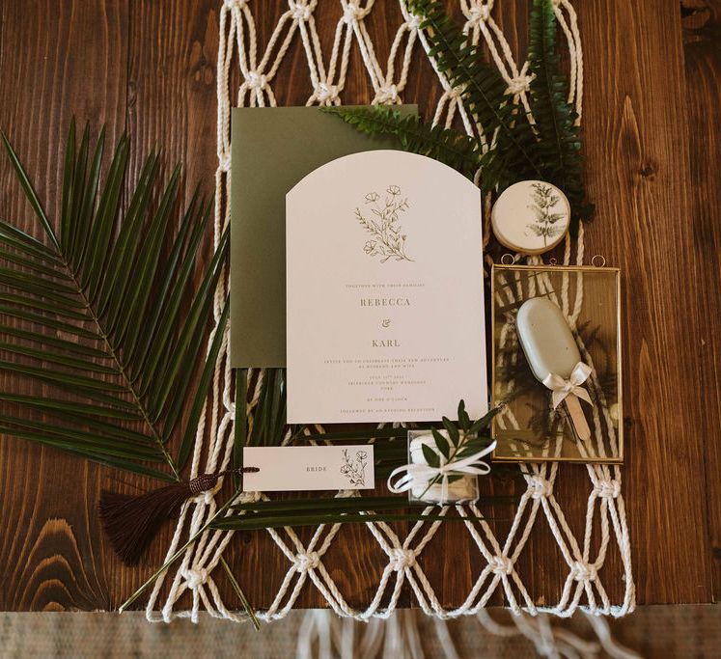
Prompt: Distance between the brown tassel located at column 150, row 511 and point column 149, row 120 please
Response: Roughly 28.3 centimeters

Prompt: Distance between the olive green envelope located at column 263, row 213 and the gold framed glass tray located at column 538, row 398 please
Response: Roughly 23.2 centimeters

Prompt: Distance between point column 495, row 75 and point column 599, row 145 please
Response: Roughly 9.3 centimeters

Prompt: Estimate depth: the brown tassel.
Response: Roughly 53.3 centimeters

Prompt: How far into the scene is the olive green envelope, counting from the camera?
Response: Roughly 56.1 centimeters

